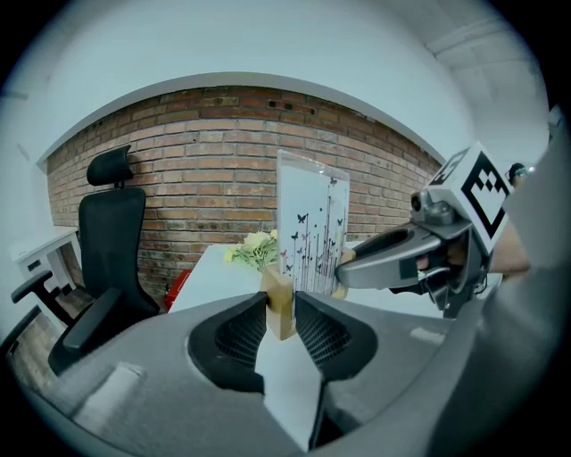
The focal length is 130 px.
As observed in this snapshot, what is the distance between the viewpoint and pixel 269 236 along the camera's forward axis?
455mm

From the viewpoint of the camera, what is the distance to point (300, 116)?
52.7cm

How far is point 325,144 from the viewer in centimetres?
58.7

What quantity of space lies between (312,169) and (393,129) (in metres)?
1.049

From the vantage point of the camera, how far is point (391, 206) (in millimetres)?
777

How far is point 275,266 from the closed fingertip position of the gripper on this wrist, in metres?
0.025

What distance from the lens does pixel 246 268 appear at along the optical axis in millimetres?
389

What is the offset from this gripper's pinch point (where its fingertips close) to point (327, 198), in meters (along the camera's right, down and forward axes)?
(0.031, -0.079, 0.006)

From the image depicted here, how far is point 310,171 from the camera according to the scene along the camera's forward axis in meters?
0.097

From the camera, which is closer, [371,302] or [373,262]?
[373,262]

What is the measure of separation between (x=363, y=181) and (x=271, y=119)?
58.3cm

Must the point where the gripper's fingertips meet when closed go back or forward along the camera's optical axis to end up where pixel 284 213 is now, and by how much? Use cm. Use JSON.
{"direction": "back", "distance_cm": 2.0}

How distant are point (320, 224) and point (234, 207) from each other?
0.560 m

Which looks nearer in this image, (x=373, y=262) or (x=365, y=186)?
(x=373, y=262)

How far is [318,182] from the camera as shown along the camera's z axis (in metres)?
0.105

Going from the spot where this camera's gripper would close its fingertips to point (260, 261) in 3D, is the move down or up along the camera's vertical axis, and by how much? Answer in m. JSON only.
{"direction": "down", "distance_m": 0.040}

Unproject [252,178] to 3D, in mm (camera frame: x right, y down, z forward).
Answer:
(-141, -217, 578)

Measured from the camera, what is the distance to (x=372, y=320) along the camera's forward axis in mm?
56

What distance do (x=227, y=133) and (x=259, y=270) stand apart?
577 millimetres

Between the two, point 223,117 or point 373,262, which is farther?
point 223,117

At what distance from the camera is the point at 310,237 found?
11.0 centimetres

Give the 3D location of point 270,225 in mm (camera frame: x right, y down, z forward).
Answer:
(-67, -9, 658)

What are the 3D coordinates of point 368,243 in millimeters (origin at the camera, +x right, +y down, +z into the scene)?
(114, 22, 164)

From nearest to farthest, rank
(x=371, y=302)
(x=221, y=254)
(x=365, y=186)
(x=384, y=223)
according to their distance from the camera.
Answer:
(x=371, y=302), (x=221, y=254), (x=365, y=186), (x=384, y=223)

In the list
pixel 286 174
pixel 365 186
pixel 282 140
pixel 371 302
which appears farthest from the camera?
pixel 365 186

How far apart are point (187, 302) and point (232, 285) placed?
114 millimetres

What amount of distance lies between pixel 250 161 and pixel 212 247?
1.313ft
